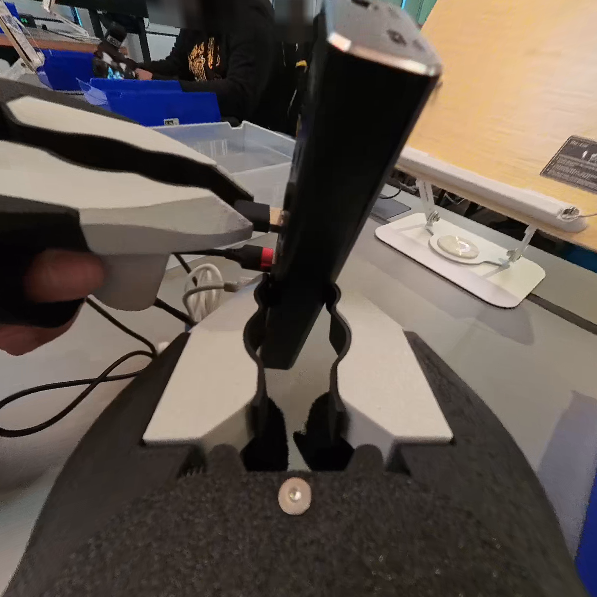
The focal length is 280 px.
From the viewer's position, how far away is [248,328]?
0.096m

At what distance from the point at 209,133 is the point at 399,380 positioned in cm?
53.3

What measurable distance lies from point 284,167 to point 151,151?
281 millimetres

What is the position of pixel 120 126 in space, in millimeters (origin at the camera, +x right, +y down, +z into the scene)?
(-73, -70, 116)

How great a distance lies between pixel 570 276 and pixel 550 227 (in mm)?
235

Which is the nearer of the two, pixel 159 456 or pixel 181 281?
pixel 159 456

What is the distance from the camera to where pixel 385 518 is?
0.046 m

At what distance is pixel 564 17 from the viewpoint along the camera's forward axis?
0.905ft

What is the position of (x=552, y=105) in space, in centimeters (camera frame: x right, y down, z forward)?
(24.9, -18.9, 27.7)

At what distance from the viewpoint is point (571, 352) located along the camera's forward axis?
1.000 feet

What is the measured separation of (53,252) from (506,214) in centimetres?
37.3

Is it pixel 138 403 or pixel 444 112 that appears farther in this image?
pixel 444 112

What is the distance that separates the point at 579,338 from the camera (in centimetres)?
32.2

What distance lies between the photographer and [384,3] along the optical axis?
0.073 metres

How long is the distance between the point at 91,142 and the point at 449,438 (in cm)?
15.0

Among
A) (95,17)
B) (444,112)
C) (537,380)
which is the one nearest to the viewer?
(537,380)

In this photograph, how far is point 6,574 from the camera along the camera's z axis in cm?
14.3

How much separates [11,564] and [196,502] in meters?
0.197

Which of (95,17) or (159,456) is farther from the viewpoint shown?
(95,17)

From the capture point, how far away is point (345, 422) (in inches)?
2.75

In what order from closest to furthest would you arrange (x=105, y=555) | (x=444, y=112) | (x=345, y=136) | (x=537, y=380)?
(x=105, y=555), (x=345, y=136), (x=537, y=380), (x=444, y=112)

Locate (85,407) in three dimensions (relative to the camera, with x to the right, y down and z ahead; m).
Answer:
(-0.161, 0.083, 0.210)

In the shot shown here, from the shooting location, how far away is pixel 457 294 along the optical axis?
0.362 metres
